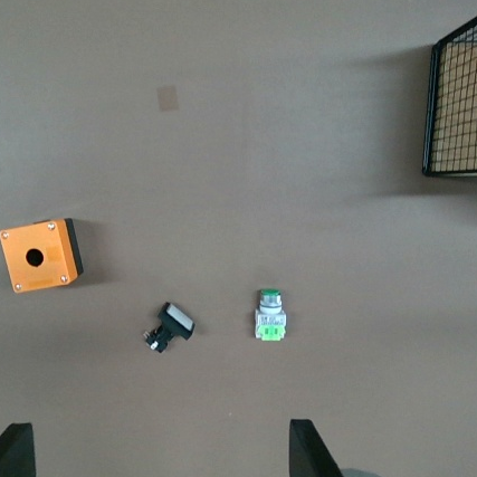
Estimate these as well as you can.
Q1. To pick up the orange box, how wide is it across? [meters]
A1. 0.085 m

